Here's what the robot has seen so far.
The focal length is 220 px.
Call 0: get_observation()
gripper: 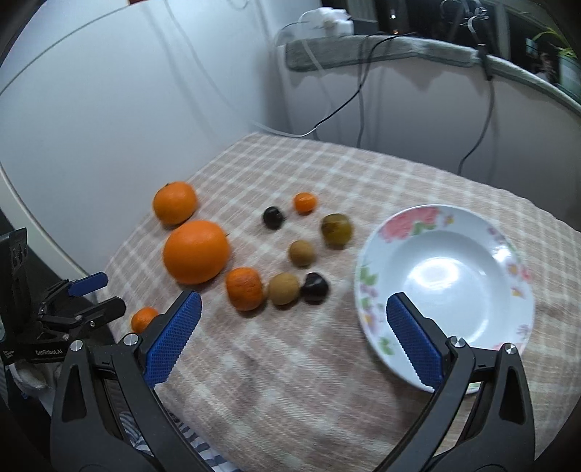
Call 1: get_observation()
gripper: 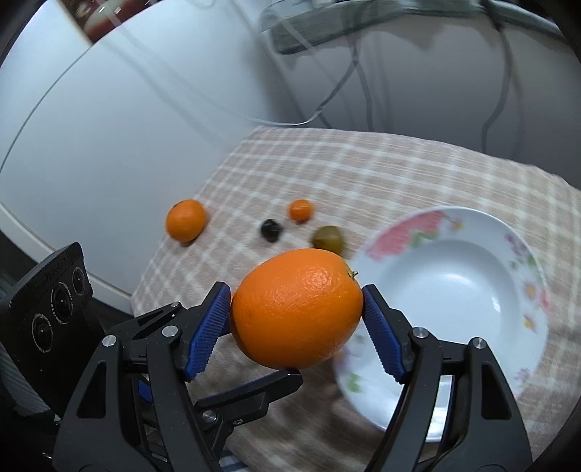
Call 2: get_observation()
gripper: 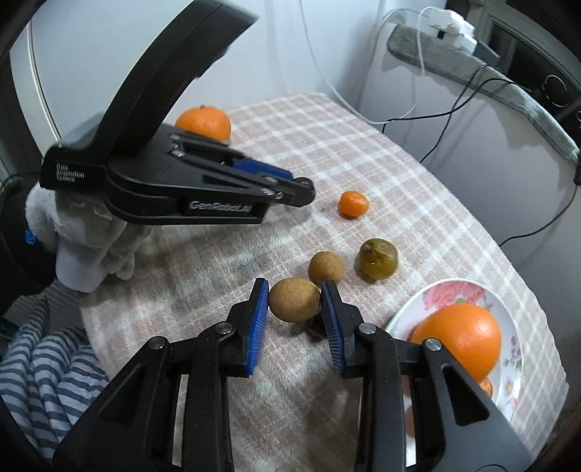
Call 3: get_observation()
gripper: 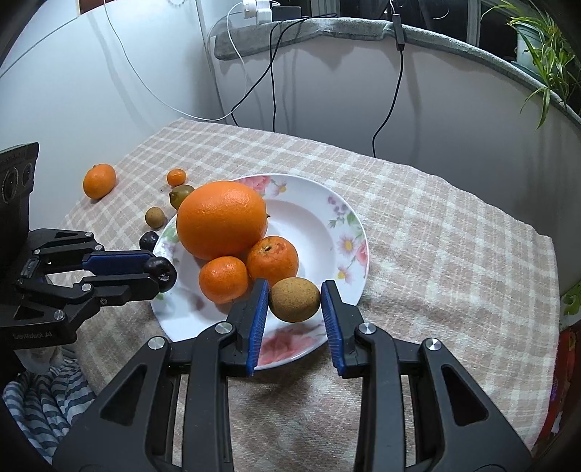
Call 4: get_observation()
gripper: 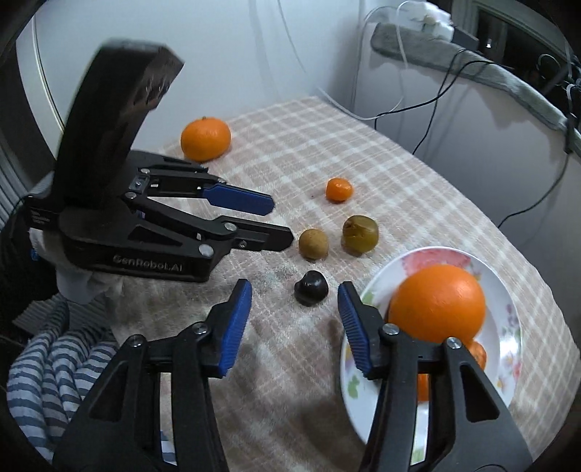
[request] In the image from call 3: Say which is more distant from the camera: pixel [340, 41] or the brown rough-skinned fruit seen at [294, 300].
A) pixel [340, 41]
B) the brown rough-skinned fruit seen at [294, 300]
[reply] A
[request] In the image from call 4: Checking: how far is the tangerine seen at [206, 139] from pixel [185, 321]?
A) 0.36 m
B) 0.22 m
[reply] B
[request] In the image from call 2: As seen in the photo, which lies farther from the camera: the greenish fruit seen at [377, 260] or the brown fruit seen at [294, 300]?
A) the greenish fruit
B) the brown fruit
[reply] A
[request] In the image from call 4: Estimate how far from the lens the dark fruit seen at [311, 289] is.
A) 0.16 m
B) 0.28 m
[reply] A
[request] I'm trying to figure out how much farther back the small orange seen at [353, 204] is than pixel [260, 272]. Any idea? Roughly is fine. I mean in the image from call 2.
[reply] 0.03 m.
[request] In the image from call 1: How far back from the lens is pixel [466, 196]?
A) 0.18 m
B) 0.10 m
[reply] A
